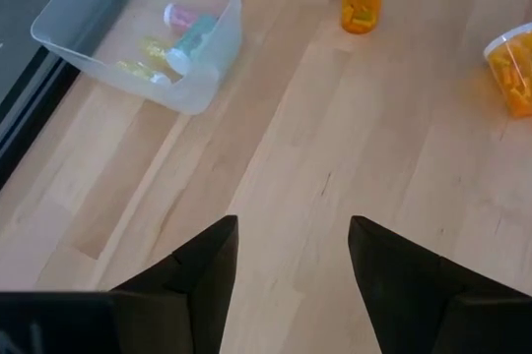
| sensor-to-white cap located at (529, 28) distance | 26.2 cm |
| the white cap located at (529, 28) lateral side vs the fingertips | right |
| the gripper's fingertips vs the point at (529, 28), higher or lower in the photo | lower |
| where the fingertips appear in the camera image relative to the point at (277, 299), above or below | above |
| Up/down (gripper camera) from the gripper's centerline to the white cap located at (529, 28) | up |
